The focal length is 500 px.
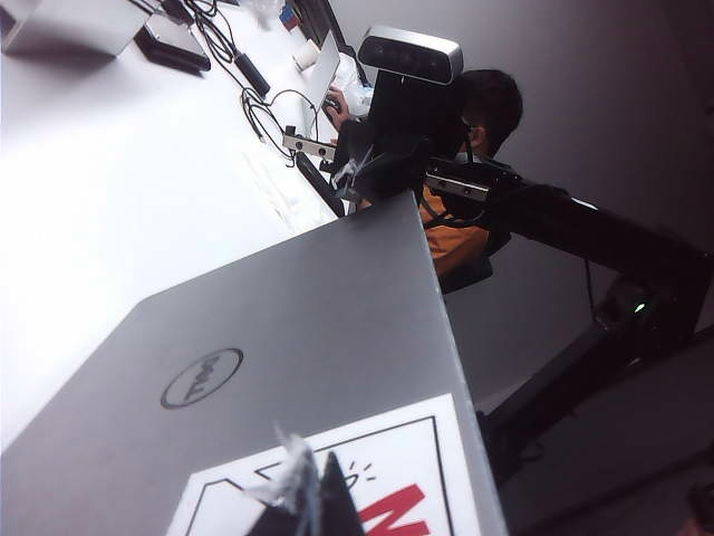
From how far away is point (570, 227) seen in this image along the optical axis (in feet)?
1.608

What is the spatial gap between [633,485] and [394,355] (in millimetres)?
2959

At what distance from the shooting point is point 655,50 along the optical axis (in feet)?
9.247

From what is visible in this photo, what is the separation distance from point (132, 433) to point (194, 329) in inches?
3.14

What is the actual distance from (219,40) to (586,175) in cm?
252.7

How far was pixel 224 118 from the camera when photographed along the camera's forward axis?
2.640 ft

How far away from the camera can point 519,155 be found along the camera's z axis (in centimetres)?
294.1

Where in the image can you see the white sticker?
(368, 475)

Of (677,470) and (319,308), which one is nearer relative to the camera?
(319,308)

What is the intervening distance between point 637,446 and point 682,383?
47.9 cm

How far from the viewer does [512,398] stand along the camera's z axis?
0.615 meters

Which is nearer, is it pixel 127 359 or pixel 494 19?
pixel 127 359

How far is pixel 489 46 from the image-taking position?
9.046ft

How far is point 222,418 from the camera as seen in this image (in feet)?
0.632

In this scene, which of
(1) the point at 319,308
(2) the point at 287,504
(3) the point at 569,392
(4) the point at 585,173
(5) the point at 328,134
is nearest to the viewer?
(2) the point at 287,504

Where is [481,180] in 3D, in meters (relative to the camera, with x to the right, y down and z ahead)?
(0.106, -0.082, 0.466)

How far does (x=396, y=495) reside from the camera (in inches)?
4.87

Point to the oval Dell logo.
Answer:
(202, 379)

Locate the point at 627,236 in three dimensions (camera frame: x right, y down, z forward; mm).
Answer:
(253, -32, 493)
